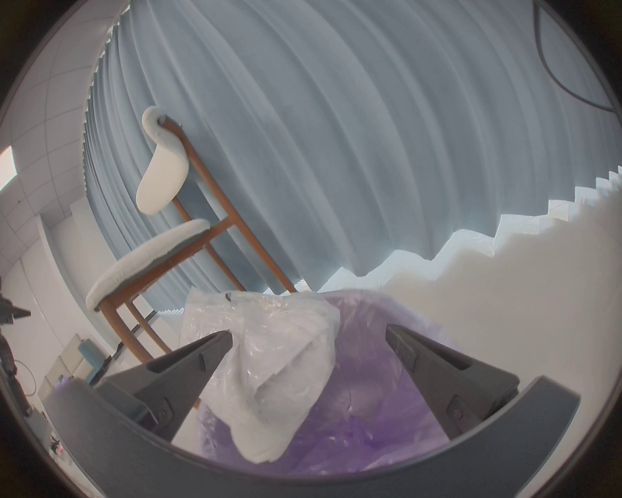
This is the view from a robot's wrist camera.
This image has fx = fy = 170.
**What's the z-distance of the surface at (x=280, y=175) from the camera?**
Looks like 0.480m.

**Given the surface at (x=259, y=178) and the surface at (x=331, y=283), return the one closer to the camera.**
Pretty sure it's the surface at (x=259, y=178).

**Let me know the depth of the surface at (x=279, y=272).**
Roughly 0.511m.

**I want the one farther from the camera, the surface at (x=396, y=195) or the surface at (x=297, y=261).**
The surface at (x=297, y=261), I'd say.

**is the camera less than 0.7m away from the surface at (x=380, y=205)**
Yes

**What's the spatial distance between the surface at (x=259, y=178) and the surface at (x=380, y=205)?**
Estimated: 0.368m.

